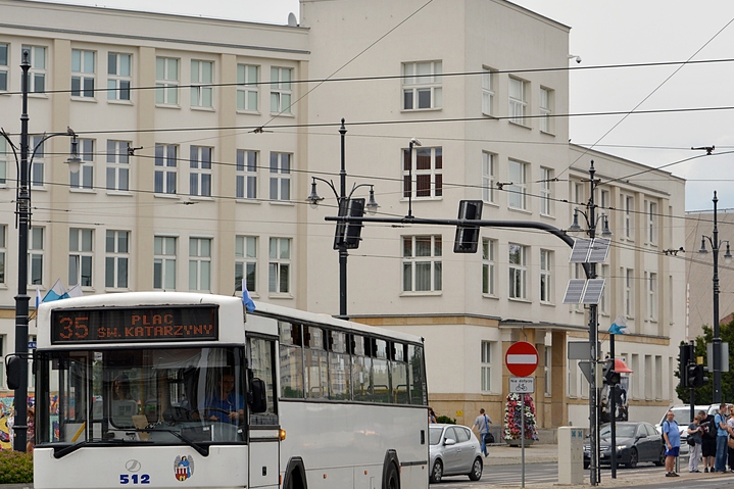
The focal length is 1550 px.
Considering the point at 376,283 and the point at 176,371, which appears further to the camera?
the point at 376,283

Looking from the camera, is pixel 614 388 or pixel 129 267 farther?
pixel 129 267

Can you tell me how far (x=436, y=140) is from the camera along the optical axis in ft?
196

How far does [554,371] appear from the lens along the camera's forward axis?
2615 inches

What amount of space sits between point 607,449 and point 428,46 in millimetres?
20214

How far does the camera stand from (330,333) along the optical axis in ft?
60.9

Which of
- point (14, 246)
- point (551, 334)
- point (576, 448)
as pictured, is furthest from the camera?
point (551, 334)

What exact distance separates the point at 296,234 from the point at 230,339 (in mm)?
45405

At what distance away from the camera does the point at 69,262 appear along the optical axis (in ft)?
187

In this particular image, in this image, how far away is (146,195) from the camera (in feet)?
191

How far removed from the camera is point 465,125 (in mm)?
59636

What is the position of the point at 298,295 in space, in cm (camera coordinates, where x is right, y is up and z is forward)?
(-270, -201, 6088)

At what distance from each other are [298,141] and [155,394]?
4568 cm

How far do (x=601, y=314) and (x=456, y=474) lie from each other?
37.4 meters

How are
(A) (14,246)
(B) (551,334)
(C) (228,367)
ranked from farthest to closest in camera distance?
(B) (551,334)
(A) (14,246)
(C) (228,367)

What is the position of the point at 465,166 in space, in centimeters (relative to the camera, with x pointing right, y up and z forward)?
(377, 298, 5952)

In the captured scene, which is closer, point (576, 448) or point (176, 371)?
point (176, 371)

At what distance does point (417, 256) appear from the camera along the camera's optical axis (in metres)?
60.2

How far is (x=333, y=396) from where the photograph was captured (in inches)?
727

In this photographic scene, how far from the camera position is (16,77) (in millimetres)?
56507

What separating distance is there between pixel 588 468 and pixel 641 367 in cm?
3260

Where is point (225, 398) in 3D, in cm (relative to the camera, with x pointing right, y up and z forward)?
(-143, -155, 1553)

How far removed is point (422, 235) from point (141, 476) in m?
44.9
